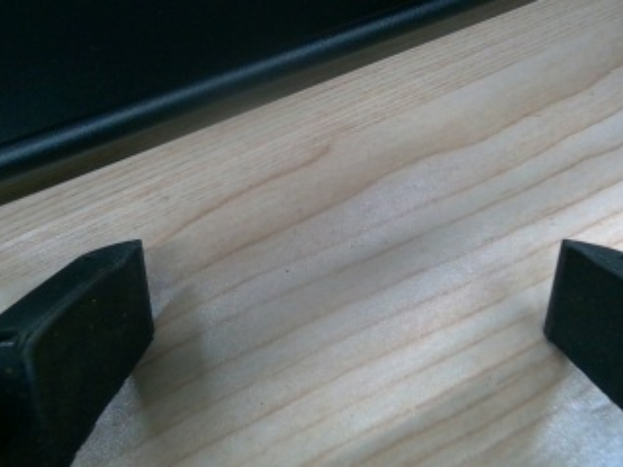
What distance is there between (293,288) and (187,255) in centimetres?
2.7

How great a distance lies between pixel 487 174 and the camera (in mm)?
116

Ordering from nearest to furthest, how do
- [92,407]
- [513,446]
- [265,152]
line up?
[92,407] → [513,446] → [265,152]

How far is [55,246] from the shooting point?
10.2cm

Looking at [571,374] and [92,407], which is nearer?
[92,407]

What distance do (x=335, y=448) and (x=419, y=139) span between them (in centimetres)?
8.3

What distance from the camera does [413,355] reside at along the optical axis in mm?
95

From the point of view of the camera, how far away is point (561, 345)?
86mm

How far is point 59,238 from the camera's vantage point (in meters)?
0.103

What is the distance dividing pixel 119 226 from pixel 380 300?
0.067 m

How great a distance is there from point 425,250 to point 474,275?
0.013m

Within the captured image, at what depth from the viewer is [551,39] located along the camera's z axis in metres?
0.139

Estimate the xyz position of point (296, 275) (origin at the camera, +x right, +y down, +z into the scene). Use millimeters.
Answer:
(-4, 10, 103)

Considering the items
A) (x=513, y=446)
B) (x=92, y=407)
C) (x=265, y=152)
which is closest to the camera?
(x=92, y=407)

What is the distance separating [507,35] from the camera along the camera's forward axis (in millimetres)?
139

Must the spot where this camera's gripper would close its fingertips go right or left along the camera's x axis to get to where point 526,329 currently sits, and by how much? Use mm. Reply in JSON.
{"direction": "right", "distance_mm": 41}

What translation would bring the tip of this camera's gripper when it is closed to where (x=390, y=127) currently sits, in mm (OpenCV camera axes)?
(14, -37, 9)

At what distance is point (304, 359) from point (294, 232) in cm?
3.1

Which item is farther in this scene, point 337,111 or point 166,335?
point 337,111

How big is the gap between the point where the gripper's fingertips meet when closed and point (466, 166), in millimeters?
43

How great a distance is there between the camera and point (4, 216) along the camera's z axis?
10.4 cm

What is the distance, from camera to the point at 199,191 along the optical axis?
0.364 feet

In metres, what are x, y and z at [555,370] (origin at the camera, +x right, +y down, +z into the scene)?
(0.055, 0.031, 0.095)

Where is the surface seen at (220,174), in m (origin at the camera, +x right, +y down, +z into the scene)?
(-0.024, -0.016, 0.113)

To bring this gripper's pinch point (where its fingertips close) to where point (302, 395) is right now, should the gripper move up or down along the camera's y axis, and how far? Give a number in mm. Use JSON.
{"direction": "down", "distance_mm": 29}

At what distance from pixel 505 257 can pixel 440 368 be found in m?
0.033
